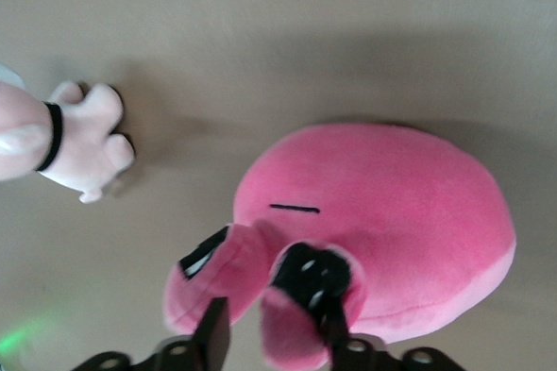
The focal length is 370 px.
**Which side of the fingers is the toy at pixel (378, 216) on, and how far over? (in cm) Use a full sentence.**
Taken left-right from the claw, the toy at pixel (378, 216) is located 5.6 centimetres to the right.

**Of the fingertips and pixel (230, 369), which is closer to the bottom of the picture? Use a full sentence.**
Pixel (230, 369) is nearer the bottom of the picture than the fingertips.

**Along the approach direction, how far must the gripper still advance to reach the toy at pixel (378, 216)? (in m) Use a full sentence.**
For the fingertips to be even with the toy at pixel (378, 216), the arm must advance 0.051 metres.

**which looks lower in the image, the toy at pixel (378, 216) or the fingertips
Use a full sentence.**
The fingertips are lower in the image.

